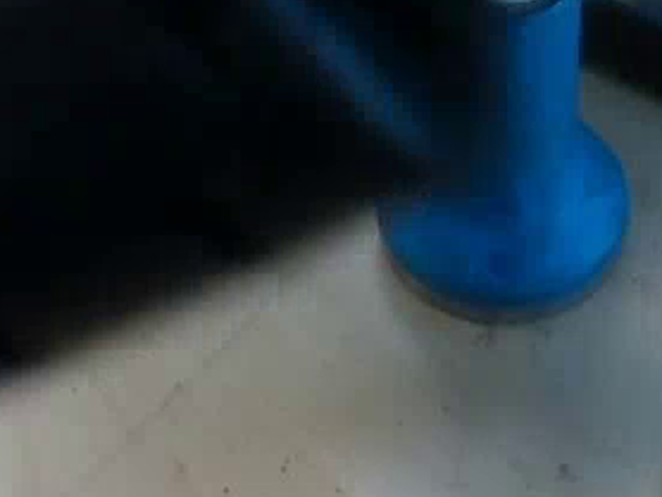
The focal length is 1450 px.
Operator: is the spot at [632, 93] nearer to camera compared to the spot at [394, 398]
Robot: No
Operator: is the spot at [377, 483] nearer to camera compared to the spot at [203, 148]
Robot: No
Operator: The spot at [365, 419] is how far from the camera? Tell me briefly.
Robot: Estimated at 27.0 centimetres.
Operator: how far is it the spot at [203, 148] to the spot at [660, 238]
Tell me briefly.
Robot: I get 18.5 centimetres.
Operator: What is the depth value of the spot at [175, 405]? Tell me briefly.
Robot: Somewhere near 27.5 centimetres.
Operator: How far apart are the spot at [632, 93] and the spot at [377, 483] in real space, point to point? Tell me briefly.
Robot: ~11.1 centimetres
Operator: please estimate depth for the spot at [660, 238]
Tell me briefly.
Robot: Roughly 29.2 centimetres.
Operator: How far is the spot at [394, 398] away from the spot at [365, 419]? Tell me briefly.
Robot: Close to 0.7 centimetres.
